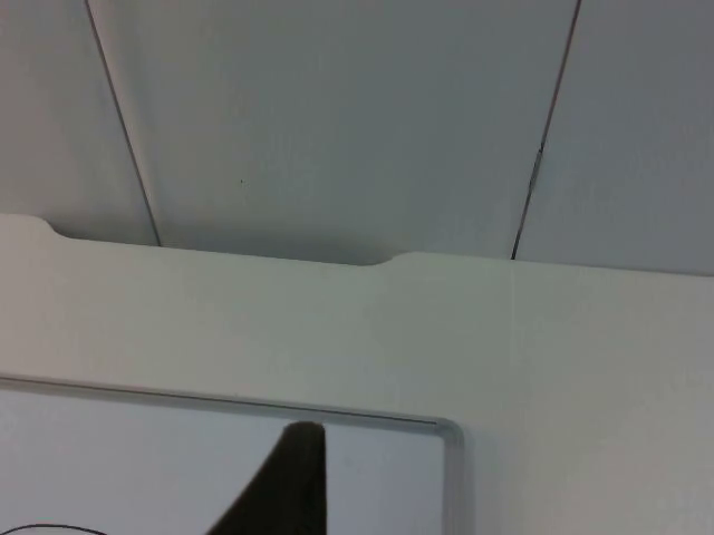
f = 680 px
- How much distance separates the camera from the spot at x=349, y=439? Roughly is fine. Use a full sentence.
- From the look of it, the spot at x=349, y=439 is 58 centimeters from the camera.
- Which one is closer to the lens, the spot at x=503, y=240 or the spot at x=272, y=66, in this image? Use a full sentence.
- Between the spot at x=272, y=66 and the spot at x=503, y=240, the nearer to the camera turns out to be the spot at x=272, y=66.
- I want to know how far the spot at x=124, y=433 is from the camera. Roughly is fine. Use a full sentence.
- The spot at x=124, y=433 sits 58 centimeters from the camera.
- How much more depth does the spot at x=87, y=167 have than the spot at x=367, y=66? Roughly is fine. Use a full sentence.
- Compared with the spot at x=367, y=66, the spot at x=87, y=167 is farther from the lens by 13 centimeters.
